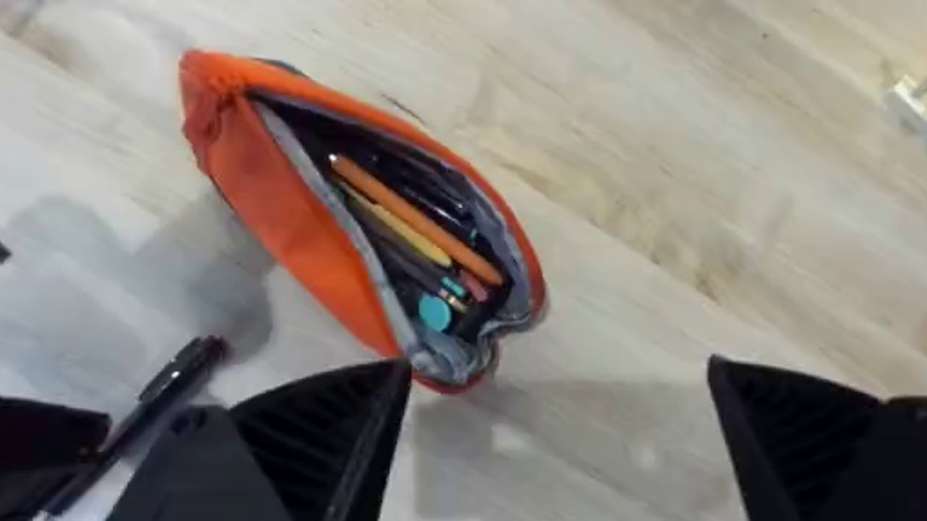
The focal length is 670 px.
Sanity check: how long is the oval orange fabric pouch really?

About 20.8 cm.

Tell me the distance from the viewpoint to the oval orange fabric pouch.

Roughly 33.9 cm.

